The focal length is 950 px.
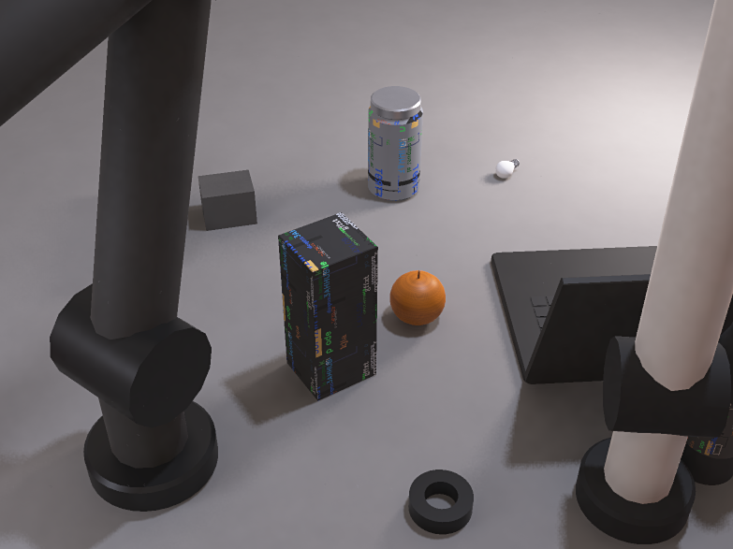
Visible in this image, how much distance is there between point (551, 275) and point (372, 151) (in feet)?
0.966

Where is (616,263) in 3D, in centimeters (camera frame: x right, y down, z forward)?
(31.1, -1.4, 118.5)

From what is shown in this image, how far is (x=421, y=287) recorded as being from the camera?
3.534 feet

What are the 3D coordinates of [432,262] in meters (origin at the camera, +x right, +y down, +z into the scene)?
(0.084, -0.015, 1.205)

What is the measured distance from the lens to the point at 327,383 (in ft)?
3.317

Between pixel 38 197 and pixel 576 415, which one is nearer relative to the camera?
pixel 576 415

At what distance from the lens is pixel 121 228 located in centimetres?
76.8

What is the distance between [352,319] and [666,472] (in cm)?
33.6

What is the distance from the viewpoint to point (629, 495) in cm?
87.2

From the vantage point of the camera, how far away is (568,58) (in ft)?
5.389

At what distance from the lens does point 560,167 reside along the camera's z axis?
1.375 meters

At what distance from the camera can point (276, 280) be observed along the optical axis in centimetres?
117.7

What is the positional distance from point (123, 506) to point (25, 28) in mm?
478

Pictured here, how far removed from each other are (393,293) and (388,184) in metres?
0.241

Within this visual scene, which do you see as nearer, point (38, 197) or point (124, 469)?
point (124, 469)

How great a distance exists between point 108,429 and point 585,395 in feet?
1.631

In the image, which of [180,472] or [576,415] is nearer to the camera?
[180,472]

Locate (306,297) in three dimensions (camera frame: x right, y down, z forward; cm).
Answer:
(-5.9, 2.3, 94.2)

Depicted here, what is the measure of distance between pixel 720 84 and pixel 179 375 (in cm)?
50.1

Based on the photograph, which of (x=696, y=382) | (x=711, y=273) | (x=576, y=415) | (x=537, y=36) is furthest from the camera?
(x=537, y=36)

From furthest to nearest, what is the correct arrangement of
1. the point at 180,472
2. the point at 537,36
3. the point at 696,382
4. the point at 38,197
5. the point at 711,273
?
the point at 537,36, the point at 38,197, the point at 180,472, the point at 696,382, the point at 711,273

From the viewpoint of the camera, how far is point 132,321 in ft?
2.636

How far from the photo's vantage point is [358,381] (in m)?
1.038
